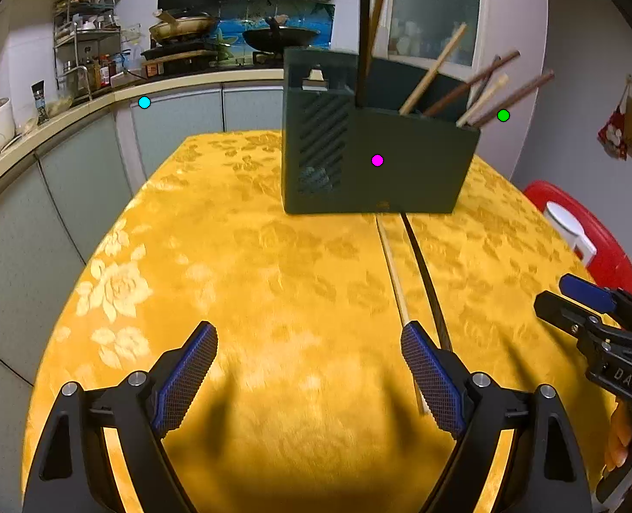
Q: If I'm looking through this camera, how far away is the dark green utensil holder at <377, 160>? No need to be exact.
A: 24 cm
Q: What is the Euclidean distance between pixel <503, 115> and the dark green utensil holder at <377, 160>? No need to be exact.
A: 78 cm
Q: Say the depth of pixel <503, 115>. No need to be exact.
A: 62 cm
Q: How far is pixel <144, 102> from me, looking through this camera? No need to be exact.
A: 68 cm
